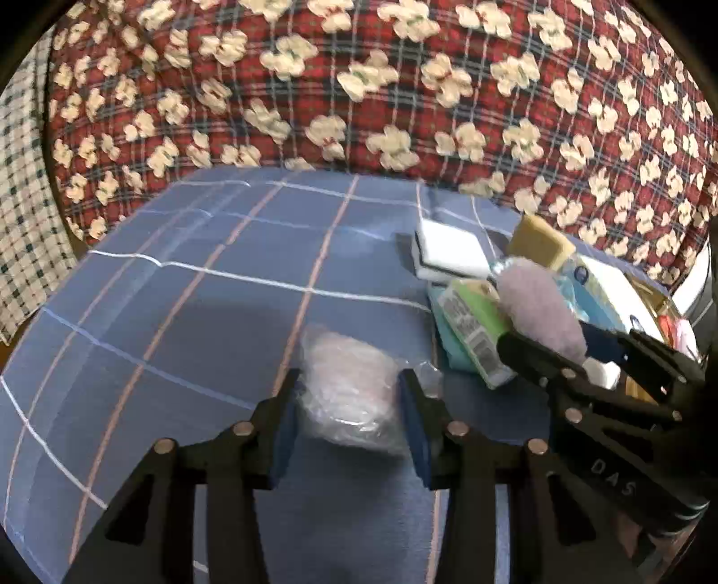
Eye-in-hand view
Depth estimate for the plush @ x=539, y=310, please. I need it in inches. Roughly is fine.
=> Its depth is about 5 inches.
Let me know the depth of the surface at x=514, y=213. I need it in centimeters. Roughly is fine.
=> 37 centimeters from the camera.
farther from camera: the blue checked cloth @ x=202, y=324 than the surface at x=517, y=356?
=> yep
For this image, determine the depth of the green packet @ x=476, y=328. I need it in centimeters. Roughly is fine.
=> Somewhere near 14 centimeters.
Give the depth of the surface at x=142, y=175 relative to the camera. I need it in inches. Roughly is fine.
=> Somewhere near 15 inches.
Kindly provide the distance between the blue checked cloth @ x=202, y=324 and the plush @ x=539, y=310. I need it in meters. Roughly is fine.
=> The distance is about 0.20 meters.
